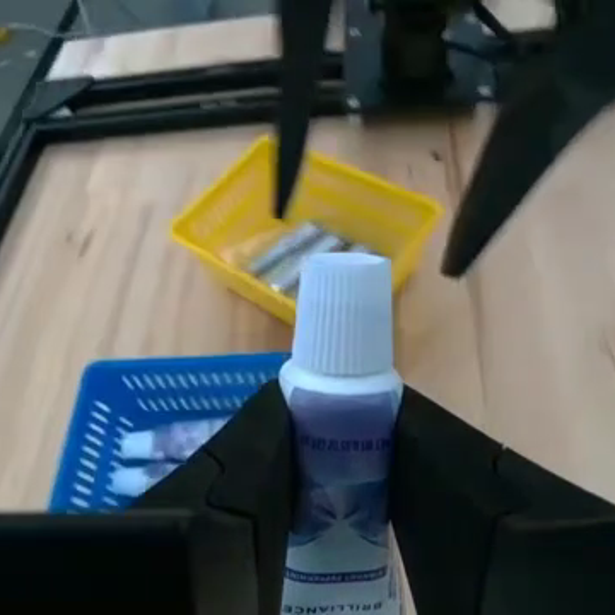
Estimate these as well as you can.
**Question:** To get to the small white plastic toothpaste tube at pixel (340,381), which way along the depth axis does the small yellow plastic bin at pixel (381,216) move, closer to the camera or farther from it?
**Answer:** closer

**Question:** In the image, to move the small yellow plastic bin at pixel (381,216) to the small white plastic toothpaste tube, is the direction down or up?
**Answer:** down

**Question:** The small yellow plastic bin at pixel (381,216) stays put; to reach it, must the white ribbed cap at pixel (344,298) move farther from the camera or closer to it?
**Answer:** farther

